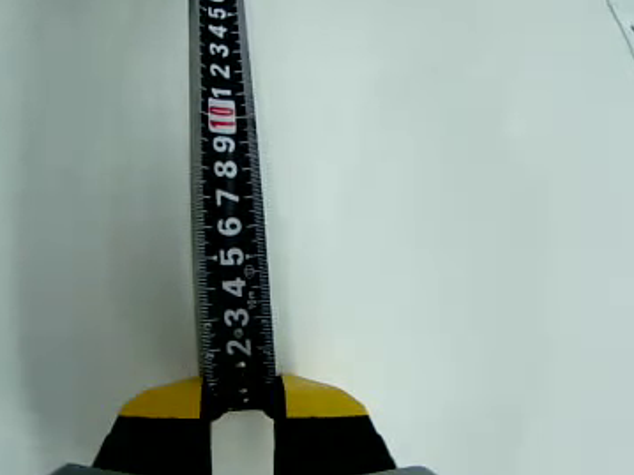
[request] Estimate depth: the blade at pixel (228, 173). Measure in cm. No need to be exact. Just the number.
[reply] 12
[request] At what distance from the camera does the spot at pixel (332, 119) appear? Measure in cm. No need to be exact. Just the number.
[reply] 14
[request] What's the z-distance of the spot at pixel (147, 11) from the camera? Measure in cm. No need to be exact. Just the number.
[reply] 14
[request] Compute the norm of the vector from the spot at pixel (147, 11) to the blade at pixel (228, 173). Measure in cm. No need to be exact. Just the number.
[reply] 9
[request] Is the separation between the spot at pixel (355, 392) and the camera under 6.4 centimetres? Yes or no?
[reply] No.
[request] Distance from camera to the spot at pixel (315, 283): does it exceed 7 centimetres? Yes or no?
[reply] Yes.
